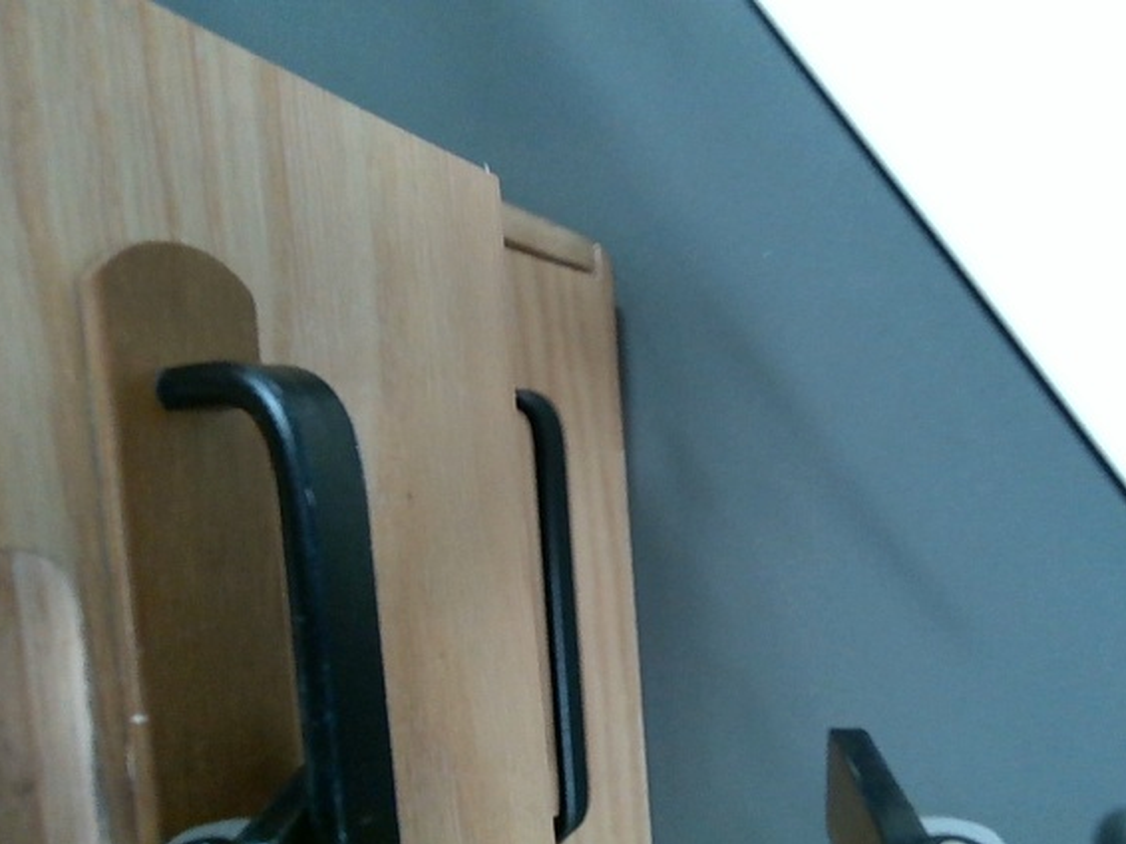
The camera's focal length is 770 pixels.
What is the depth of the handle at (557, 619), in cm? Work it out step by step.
Real span ≈ 15.6 cm
Edge pixels: (538, 393), (576, 826)
Span in the image = √((576 − 538)² + (826 − 393)²) = 435 px
Depth = focal length × real span / span in the image = 770 × 15.6 / 435 = 27.6 cm
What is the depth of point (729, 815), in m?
0.390
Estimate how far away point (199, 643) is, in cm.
13.6
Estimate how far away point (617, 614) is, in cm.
37.8
